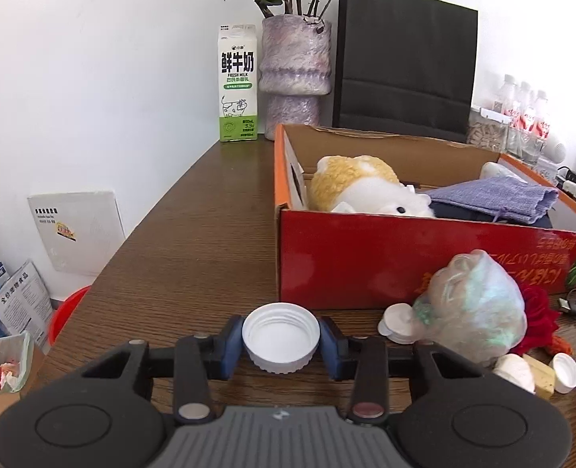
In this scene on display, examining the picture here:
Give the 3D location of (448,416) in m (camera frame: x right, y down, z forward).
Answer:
(0.036, 0.039, 0.049)

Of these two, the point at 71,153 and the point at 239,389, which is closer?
the point at 239,389

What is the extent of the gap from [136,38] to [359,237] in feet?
2.297

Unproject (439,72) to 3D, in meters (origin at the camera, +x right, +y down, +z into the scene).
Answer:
(0.275, -0.297, 0.434)

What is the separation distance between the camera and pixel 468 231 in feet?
0.482

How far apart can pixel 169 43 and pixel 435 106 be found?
567 millimetres

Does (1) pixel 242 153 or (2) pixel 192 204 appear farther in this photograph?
(1) pixel 242 153

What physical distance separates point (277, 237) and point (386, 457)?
0.121 metres

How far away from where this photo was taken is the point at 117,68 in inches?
21.59

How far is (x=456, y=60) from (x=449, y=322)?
1.693 ft

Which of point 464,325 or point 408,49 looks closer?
point 464,325

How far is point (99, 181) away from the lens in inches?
27.97

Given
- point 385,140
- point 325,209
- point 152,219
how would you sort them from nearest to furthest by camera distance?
point 325,209 < point 152,219 < point 385,140

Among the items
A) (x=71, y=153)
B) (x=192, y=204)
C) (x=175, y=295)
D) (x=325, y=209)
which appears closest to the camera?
(x=175, y=295)

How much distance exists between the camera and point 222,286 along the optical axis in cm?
20.3

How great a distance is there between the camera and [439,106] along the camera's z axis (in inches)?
18.34

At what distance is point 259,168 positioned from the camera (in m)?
0.410

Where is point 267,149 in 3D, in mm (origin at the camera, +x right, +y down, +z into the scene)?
(-35, -143, 493)

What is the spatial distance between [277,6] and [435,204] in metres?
0.433

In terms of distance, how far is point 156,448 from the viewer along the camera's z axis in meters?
0.041

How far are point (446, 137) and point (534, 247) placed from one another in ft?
1.346

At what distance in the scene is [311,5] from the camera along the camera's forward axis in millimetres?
391

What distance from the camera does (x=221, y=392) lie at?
0.437ft
